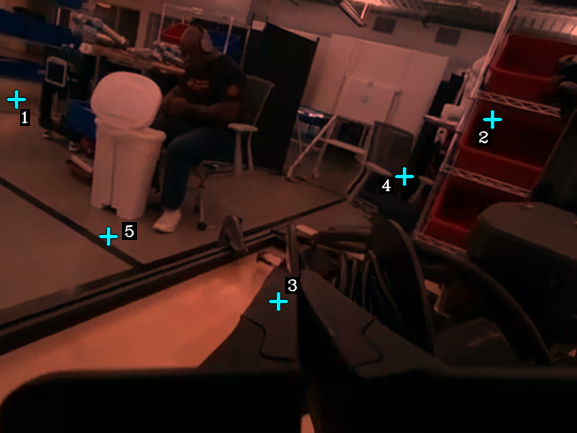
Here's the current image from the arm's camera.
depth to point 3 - 0.08 meters
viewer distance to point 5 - 2.28 meters
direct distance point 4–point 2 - 1.73 meters
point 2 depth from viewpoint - 1.72 meters
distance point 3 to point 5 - 2.45 meters
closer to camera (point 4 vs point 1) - point 4
